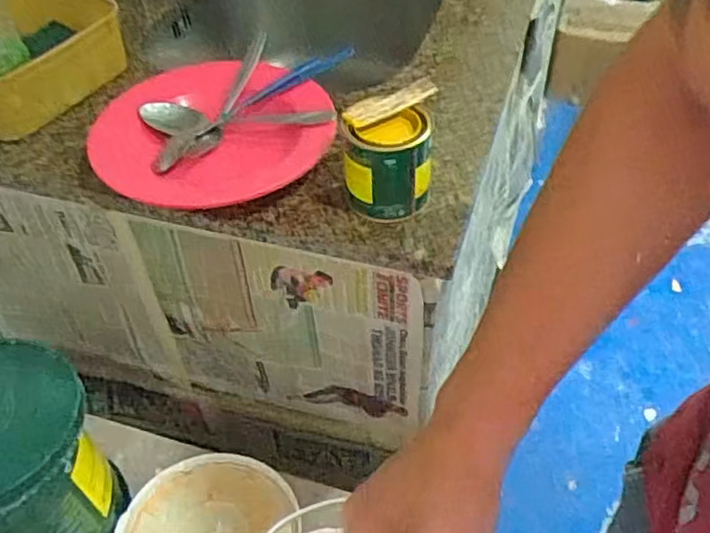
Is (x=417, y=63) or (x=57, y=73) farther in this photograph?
(x=417, y=63)

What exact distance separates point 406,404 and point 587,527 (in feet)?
2.609

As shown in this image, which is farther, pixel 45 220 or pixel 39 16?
pixel 39 16

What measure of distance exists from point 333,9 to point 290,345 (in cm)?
71.3

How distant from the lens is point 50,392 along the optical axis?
555mm

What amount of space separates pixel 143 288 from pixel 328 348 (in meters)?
0.220

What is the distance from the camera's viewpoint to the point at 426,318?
60.9 centimetres

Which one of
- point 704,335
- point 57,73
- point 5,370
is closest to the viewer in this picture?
point 5,370

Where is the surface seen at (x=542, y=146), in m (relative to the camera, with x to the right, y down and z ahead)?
(0.679, -0.433, 2.333)

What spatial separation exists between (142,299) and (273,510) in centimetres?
27.7

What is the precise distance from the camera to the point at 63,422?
539 millimetres

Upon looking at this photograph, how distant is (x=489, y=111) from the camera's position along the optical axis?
67.2 cm

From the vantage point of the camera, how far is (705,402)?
18.39 inches

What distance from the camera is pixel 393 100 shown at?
1.772 feet

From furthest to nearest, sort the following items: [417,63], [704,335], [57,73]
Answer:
[704,335]
[417,63]
[57,73]

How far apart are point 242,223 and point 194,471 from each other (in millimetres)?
304

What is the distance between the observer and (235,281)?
66.1cm

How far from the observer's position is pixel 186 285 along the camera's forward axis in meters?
0.682

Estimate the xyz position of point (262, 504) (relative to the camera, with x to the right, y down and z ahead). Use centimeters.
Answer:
(-9.8, 25.3, 68.9)

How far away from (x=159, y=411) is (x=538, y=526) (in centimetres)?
82.1

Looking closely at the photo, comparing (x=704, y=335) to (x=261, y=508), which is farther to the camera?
(x=704, y=335)

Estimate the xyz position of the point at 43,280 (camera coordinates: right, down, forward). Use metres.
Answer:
(-0.377, 0.017, 0.787)

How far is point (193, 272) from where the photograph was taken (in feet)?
2.183
